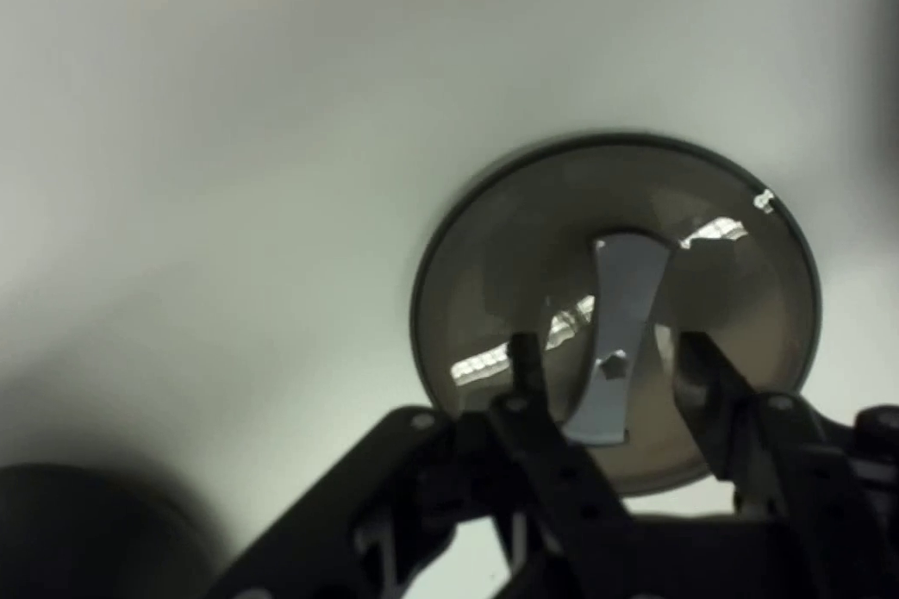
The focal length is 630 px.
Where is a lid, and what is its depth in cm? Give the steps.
Position in the image: (621, 243)
Endpoints: (446, 221), (799, 384)
Apparent size = √((799 − 446)² + (384 − 221)²) = 389 px
Physical size ≈ 11.0 cm
Distance from the camera = focal length × physical size ÷ apparent size = 630 × 11.0 ÷ 389 = 17.8 cm
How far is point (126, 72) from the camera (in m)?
0.165
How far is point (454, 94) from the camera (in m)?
0.161
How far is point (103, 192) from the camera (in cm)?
17.9
